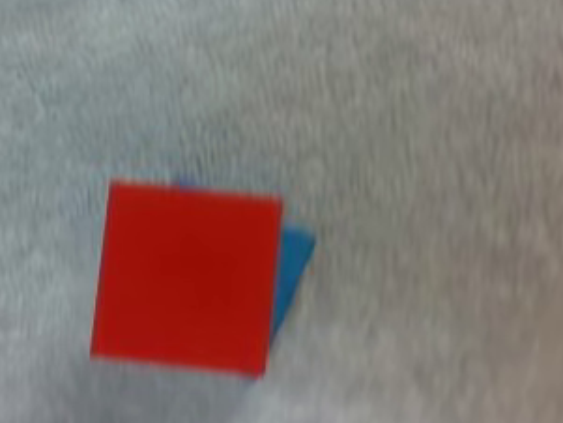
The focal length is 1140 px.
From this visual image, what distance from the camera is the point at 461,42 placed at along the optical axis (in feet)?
1.11

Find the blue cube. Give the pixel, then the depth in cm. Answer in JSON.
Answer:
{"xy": [292, 264], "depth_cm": 31.7}

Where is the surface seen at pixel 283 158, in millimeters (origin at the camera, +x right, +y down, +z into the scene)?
(1, -16, 332)

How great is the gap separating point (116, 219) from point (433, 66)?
4.92 inches

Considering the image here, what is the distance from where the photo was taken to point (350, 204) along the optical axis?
332 mm

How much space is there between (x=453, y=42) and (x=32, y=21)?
4.89 inches

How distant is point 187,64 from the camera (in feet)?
1.09

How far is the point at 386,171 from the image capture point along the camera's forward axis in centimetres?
33.4

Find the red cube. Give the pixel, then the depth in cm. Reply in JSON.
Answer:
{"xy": [189, 277], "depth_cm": 25.3}

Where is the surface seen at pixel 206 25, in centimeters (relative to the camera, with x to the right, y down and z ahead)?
(-2.2, -5.5, 33.4)

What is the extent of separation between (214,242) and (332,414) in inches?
3.64

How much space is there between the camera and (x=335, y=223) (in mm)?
332

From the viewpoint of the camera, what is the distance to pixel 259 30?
335 millimetres

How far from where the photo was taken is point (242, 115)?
0.33m

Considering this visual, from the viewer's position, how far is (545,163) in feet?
1.11
